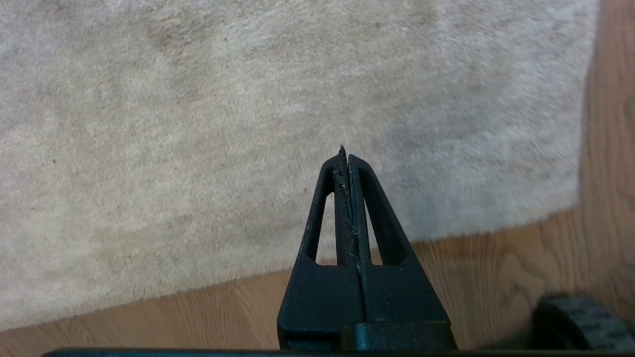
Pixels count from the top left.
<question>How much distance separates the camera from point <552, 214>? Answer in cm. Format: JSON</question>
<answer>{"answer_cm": 42.2}</answer>
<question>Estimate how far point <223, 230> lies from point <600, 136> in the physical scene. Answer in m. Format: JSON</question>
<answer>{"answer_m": 0.479}</answer>
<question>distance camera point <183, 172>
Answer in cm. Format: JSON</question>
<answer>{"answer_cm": 39.8}</answer>
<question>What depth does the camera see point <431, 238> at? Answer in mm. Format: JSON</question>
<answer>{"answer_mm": 422}</answer>
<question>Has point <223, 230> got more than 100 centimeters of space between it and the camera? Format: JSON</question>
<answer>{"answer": false}</answer>
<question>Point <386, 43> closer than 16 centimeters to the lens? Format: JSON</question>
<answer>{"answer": false}</answer>
